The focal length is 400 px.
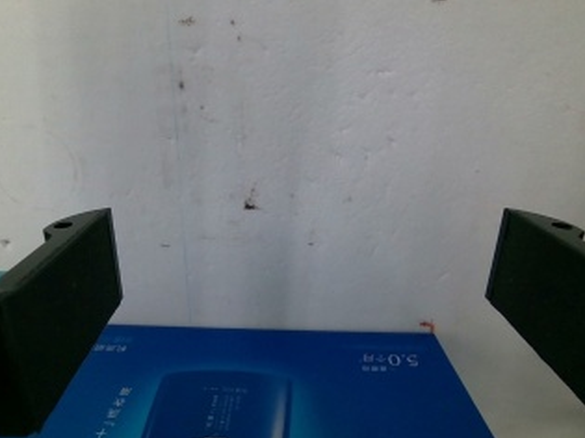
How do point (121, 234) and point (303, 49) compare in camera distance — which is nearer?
point (303, 49)

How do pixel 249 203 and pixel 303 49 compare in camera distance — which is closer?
pixel 303 49

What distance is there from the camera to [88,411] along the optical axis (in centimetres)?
18.3

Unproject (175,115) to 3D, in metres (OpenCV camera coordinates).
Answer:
(-0.064, -0.056, 0.216)

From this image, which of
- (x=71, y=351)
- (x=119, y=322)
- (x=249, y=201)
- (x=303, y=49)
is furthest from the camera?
(x=119, y=322)

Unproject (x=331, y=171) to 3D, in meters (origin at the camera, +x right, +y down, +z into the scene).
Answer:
(0.021, -0.026, 0.228)

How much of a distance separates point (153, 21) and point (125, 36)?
0.02 m

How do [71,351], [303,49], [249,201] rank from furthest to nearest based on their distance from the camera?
[249,201] > [303,49] > [71,351]

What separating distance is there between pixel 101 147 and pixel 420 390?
21.5 centimetres

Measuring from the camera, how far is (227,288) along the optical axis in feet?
0.81

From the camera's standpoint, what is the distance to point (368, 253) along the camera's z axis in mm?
243

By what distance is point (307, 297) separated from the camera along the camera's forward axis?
250 mm

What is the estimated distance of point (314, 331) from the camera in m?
0.26

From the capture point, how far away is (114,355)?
0.22 metres

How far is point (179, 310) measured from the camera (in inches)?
9.85

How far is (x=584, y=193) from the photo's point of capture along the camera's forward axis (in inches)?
9.26

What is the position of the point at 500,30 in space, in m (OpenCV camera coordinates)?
(0.105, -0.095, 0.209)

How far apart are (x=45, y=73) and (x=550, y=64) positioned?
265 mm

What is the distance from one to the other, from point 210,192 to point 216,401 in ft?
0.36

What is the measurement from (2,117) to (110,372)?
153 mm

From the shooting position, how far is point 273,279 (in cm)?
24.6

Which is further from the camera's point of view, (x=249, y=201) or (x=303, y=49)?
(x=249, y=201)

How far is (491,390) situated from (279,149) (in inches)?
8.34
